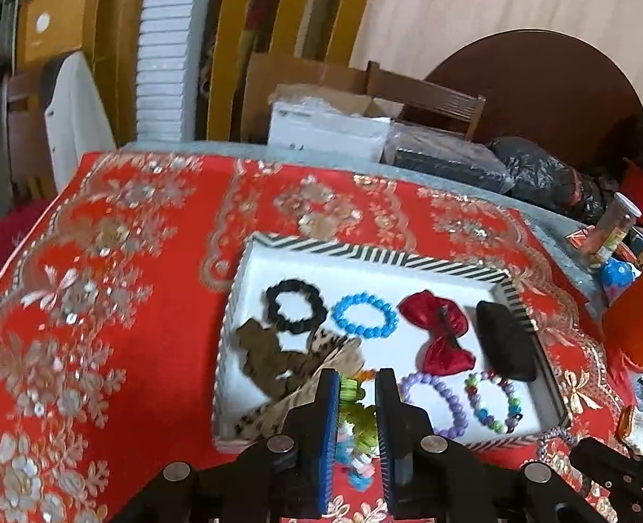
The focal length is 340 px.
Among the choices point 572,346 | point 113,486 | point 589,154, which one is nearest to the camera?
point 113,486

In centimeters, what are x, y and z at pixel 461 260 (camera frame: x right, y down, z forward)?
(20.3, -0.4, 46.5)

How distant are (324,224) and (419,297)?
0.172 metres

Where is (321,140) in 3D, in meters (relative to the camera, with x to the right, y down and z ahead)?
(-0.004, -0.261, 0.698)

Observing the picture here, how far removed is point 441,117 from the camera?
3.454 ft

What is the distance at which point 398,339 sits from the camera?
334 millimetres

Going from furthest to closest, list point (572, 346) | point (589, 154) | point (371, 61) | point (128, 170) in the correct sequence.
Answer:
point (589, 154) > point (371, 61) > point (128, 170) > point (572, 346)

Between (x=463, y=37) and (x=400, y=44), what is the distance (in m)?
0.225

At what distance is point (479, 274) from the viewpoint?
400mm

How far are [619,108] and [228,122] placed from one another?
1.567 metres

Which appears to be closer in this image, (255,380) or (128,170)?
(255,380)

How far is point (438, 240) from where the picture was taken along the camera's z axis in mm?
493

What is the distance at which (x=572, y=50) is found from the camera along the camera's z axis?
82.3 centimetres

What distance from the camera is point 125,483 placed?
0.182 meters

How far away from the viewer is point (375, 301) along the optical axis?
0.361 meters

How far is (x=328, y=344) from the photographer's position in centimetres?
31.0

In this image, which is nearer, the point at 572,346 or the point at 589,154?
the point at 572,346

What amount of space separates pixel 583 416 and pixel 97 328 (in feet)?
1.809

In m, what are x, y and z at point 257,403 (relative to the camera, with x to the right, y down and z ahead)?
(-0.055, 0.114, 0.257)

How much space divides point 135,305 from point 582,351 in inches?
22.53

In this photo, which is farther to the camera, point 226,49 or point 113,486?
point 226,49

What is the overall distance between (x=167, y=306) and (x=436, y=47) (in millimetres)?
1152

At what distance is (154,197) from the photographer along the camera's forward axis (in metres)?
0.451
